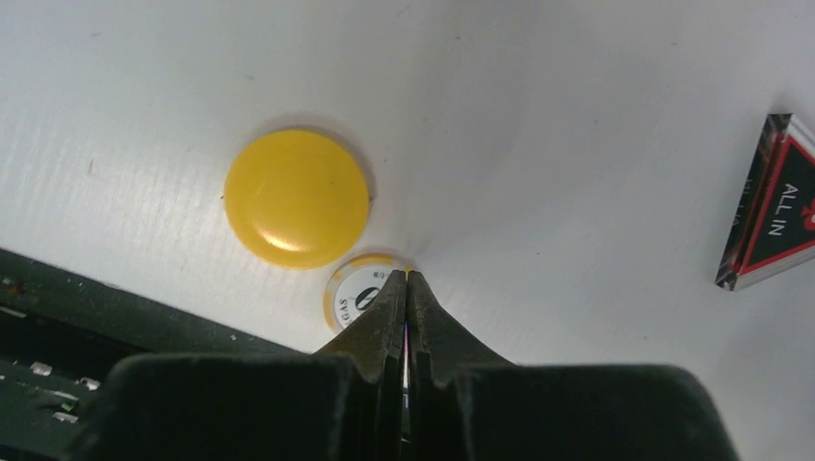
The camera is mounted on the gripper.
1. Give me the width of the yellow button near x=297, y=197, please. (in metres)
About 0.049 m.
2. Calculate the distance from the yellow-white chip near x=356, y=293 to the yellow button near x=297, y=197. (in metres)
It comes to 0.044 m.
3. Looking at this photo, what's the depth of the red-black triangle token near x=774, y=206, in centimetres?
Somewhere near 16.0 cm.
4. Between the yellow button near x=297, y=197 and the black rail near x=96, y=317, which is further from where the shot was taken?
The black rail is further.
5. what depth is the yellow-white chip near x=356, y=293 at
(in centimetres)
The camera is 16.1 cm from the yellow-white chip near x=356, y=293.
